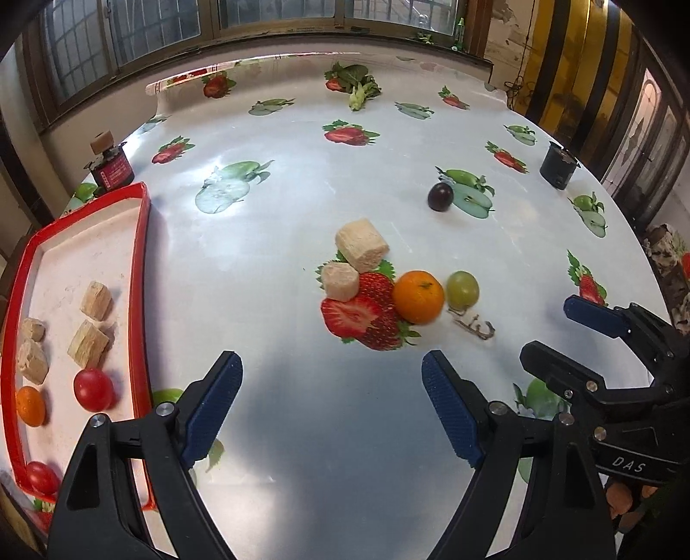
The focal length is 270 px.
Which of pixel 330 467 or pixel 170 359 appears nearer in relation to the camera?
pixel 330 467

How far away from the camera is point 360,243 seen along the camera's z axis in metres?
0.177

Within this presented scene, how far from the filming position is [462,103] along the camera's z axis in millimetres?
466

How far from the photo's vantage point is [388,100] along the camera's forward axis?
0.429m

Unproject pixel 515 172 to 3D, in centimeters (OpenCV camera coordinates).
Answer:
(28.0, -16.7, 30.7)

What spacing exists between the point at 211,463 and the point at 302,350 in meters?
0.094

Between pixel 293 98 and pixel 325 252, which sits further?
pixel 293 98

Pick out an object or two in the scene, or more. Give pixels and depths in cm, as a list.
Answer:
- orange [417, 297]: 15.6 cm

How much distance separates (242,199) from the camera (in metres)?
0.242

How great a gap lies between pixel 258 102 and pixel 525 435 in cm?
57.0

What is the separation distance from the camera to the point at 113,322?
0.528 feet

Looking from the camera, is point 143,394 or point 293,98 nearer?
point 143,394

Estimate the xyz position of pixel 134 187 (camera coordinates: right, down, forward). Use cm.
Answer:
(-21.5, -10.4, 21.9)

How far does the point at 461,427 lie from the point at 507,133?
588mm

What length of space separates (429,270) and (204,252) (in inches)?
7.28

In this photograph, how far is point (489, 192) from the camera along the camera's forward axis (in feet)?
0.875

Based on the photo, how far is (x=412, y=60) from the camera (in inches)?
16.35

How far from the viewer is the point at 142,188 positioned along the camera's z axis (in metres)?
0.213
